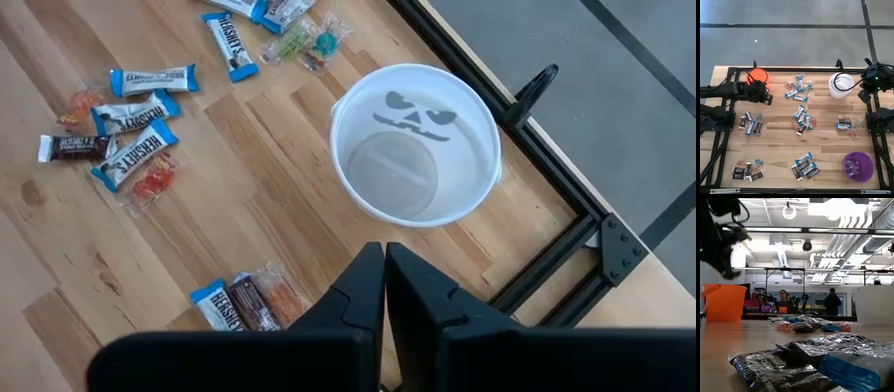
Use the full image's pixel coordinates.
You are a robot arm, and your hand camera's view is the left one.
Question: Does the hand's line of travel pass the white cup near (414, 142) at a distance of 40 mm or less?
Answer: no

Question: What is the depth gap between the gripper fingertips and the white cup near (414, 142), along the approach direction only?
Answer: Counting only the direction the gripper points, the white cup near (414, 142) is ahead of the jaw tips by 322 mm.

